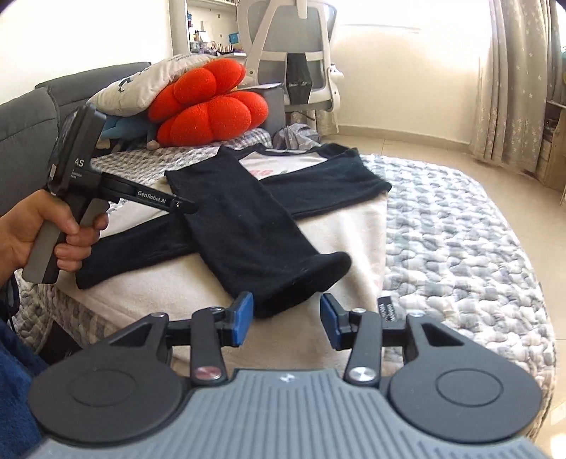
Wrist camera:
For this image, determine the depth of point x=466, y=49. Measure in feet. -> 4.5
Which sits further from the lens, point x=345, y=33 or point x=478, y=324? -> point x=345, y=33
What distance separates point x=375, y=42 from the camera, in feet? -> 5.5
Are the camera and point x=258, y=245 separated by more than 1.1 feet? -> nope
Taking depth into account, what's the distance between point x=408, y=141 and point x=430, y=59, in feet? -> 2.6
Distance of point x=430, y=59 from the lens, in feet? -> 5.1
